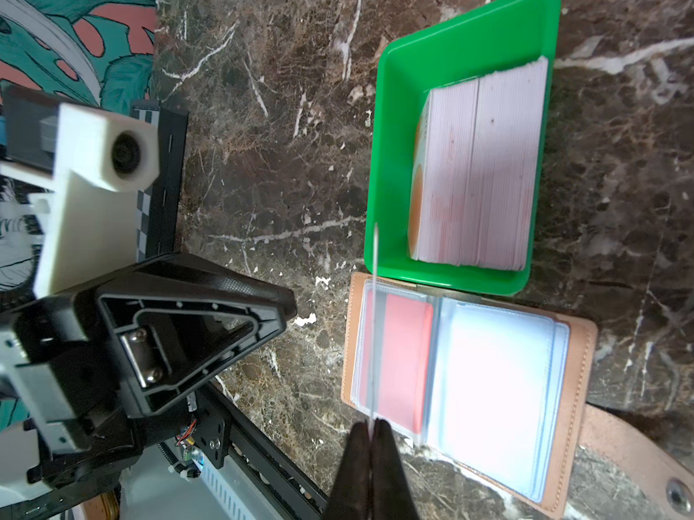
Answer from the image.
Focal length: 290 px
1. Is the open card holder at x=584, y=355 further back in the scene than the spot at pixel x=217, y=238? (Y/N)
N
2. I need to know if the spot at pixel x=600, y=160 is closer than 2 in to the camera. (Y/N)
N
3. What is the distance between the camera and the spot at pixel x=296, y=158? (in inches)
roughly 11.7 in
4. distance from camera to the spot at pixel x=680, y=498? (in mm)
roughly 121 mm
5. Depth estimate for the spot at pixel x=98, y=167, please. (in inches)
roughly 4.9 in
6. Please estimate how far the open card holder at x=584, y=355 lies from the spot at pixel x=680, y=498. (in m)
roughly 0.067 m
